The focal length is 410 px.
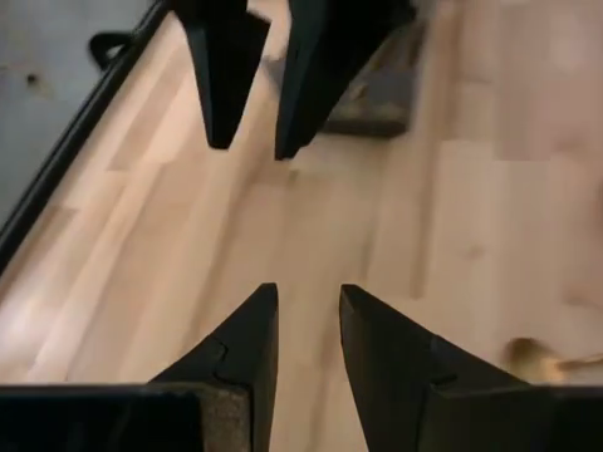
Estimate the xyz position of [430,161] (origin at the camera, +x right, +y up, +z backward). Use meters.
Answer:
(0.111, 0.056, -0.364)

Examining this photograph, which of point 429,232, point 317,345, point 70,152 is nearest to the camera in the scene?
point 317,345

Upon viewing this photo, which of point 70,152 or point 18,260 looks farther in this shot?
point 70,152

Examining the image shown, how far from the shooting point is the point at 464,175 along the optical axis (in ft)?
1.149

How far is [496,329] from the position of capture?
0.281 meters

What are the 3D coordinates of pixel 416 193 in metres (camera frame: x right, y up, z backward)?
(0.096, 0.027, -0.350)

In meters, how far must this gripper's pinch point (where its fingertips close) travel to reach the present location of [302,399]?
0.197

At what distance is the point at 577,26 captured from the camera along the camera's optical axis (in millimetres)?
414

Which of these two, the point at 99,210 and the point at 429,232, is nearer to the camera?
the point at 429,232

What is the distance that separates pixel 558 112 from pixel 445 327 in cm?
22.2

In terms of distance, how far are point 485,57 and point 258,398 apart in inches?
17.52

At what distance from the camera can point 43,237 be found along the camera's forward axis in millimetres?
408

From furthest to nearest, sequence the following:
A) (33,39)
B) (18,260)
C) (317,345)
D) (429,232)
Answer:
1. (33,39)
2. (18,260)
3. (429,232)
4. (317,345)

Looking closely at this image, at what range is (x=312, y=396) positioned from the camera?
11.00 inches

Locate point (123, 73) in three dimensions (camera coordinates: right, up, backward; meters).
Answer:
(-0.238, 0.204, -0.528)

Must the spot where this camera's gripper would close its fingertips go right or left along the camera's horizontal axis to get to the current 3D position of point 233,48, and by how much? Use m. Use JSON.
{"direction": "left", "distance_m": 0.036}

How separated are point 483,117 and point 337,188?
14.7 cm

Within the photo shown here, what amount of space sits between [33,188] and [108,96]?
157 mm

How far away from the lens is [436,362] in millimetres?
66

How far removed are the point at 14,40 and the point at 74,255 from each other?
303.0cm

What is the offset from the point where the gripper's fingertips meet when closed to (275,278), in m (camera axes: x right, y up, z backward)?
(-0.024, -0.023, -0.223)

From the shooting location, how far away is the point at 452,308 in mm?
293

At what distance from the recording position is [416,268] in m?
0.315

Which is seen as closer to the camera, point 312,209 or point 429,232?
point 429,232

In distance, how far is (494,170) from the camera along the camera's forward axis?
348 mm

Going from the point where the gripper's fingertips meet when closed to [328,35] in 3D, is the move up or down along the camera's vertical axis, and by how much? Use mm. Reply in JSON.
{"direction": "up", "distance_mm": 92}

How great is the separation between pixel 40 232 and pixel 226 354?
43.7 centimetres
